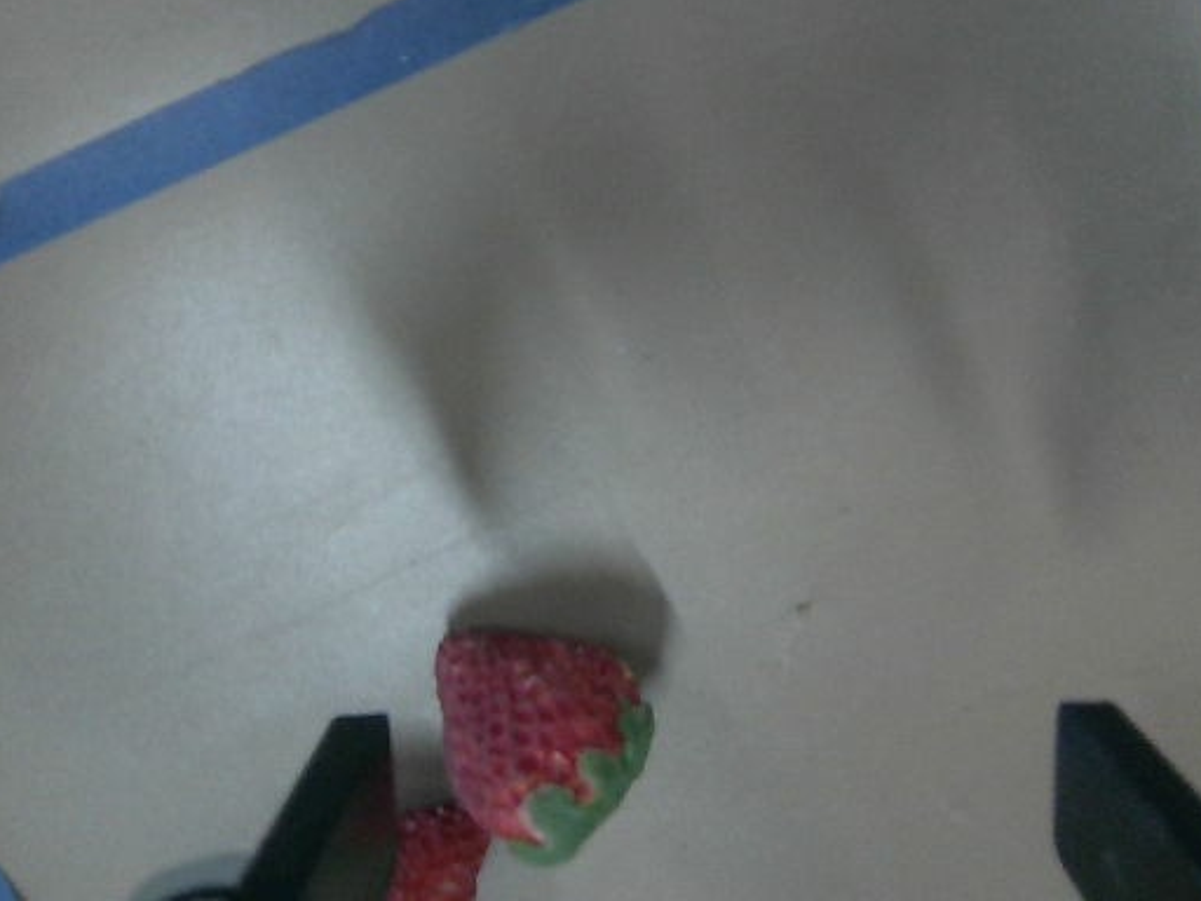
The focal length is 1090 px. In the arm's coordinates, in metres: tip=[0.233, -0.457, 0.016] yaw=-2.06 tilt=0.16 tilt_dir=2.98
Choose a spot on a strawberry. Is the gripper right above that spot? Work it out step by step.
Strawberry: at (545, 714)
Going straight down, the gripper lands at: (699, 644)
Gap right in the picture ≈ -0.025 m
Gap up in the picture ≈ 0.002 m
Picture right, in the arm's axes = (cos(yaw), sin(yaw)) = (cos(-2.06), sin(-2.06)) = (-0.470, -0.883)
Picture up, in the arm's axes = (-sin(yaw), cos(yaw)) = (0.883, -0.470)
Move = gap right · picture right + gap up · picture up = -0.025 · (-0.470, -0.883) + 0.002 · (0.883, -0.470) = (0.014, 0.021) m
New position = tip + move = (0.233, -0.457) + (0.014, 0.021) = (0.247, -0.436) m
Length of the move = √(0.014² + 0.021²) = 0.025 m
Lined up (within 0.02 m)? 0.025 ≥ 0.02, so no
